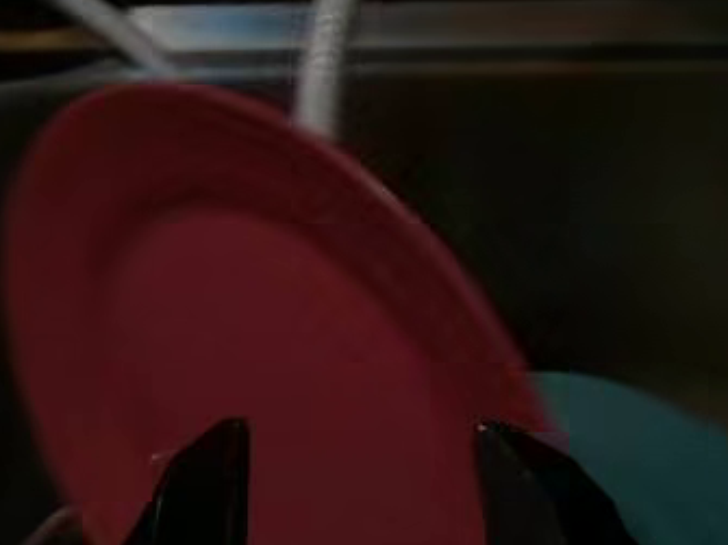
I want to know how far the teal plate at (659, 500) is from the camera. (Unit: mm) 337 millimeters, roughly.
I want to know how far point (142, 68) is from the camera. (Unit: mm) 331 millimeters, roughly.
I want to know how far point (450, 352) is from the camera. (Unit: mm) 181 millimeters, roughly.
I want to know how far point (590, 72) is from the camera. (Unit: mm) 358 millimeters, roughly.
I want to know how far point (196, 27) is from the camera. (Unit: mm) 348 millimeters, roughly.
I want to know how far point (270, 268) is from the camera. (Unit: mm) 225 millimeters, roughly.
